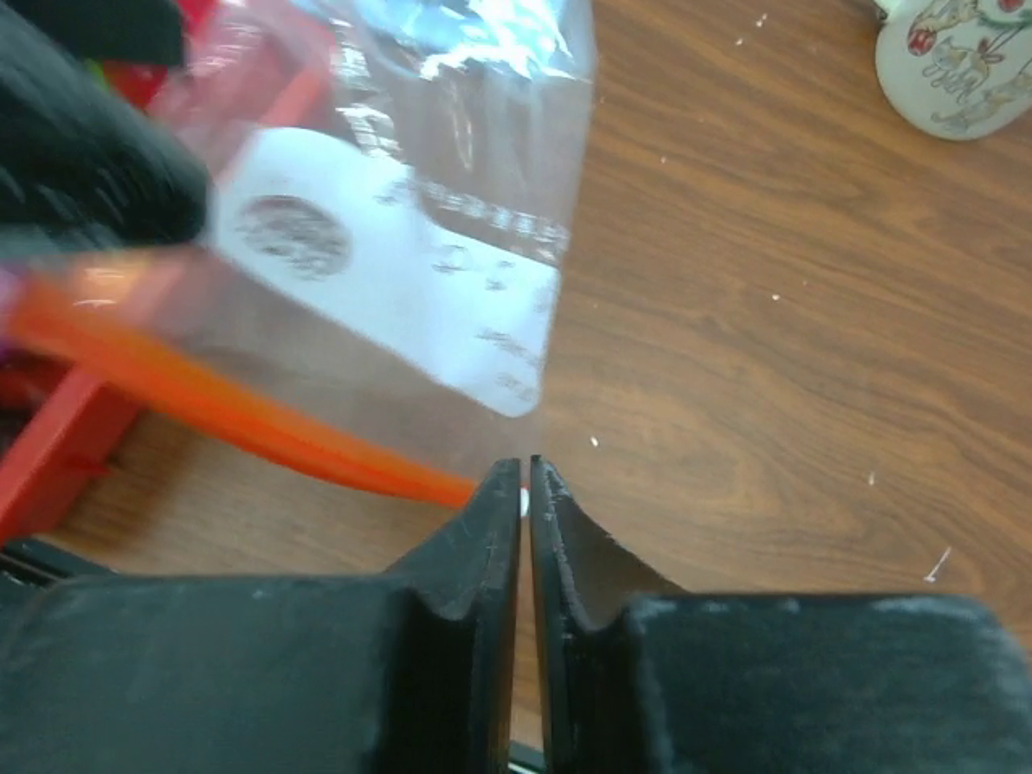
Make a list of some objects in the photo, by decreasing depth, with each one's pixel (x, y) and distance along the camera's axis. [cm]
- white ceramic mug: [955, 70], 35.2 cm
- red plastic crate: [68, 442], 27.2 cm

